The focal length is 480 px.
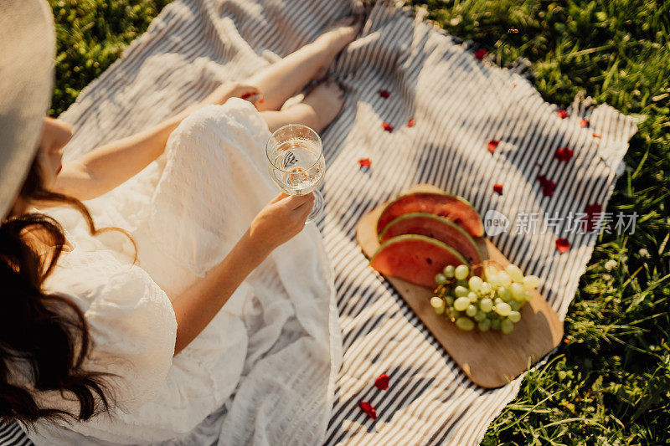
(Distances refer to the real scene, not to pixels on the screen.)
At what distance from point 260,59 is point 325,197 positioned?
97 centimetres

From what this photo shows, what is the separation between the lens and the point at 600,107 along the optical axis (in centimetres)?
259

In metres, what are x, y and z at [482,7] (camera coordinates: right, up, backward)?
(0.90, 1.31, -2.92)

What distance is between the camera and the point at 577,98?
2643mm

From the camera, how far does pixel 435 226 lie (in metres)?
2.33

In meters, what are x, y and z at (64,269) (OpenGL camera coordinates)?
(-0.72, -0.12, -1.27)

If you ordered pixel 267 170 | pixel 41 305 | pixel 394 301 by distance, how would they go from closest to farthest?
pixel 41 305 → pixel 267 170 → pixel 394 301

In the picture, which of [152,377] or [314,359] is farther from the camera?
[314,359]

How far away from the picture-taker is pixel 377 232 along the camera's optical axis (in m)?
2.44

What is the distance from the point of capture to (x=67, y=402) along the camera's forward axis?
1.35 meters

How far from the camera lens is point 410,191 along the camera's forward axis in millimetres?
2537

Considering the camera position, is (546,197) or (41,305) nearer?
(41,305)

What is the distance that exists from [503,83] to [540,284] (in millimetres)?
1144

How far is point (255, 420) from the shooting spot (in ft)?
6.29

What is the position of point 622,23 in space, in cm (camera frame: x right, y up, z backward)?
(170, 118, -283)

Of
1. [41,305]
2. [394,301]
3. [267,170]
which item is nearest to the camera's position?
[41,305]

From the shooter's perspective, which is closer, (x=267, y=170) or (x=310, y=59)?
(x=267, y=170)

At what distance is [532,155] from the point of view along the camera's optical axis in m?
2.51

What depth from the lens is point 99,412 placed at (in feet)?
4.52

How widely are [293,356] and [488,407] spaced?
857 mm

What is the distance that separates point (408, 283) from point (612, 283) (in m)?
0.99

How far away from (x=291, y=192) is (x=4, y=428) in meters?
1.53

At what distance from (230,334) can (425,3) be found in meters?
2.40
